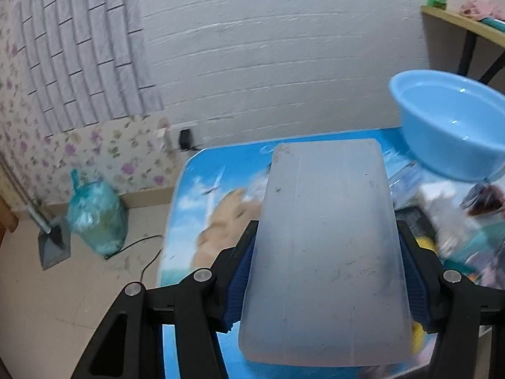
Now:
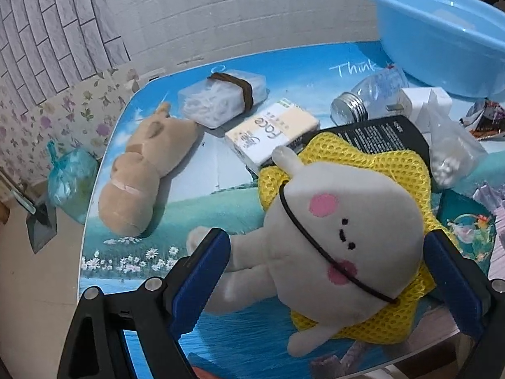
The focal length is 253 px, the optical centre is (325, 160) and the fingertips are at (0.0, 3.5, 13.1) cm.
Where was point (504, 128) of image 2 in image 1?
[495, 208]
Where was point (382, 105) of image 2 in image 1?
[405, 197]
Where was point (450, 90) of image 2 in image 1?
[454, 175]
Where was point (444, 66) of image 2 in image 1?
[450, 159]
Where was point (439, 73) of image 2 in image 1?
[445, 162]
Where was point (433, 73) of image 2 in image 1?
[440, 162]
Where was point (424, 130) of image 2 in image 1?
[433, 216]
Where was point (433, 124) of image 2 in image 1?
[440, 212]
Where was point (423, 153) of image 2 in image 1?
[432, 236]
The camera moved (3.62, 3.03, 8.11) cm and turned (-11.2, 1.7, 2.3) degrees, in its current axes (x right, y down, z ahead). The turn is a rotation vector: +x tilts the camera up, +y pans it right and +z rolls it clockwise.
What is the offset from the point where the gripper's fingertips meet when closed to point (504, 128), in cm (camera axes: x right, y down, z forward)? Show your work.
Match in image 1: (495, 208)
Lens distortion: too large to triangulate
Depth ~ 20.3 cm
Right of the camera ~ 17.8 cm
Down from the camera ~ -3.1 cm
Offset = (right, down, depth) - fingertips = (17.8, -3.1, 20.3) - (0.0, 3.5, 13.1) = (17.8, -6.6, 7.2) cm
Would closing now pinch that exact spot? no
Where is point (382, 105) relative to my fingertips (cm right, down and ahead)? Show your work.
Match in image 1: (405, 197)
Lens distortion: too large to triangulate
Depth ~ 20.9 cm
Right of the camera ~ 4.9 cm
Down from the camera ~ -4.7 cm
Offset = (right, down, depth) - fingertips = (4.9, -4.7, 20.9) - (0.0, 3.5, 13.1) = (4.9, -8.2, 7.8) cm
Would closing now pinch that exact spot? no
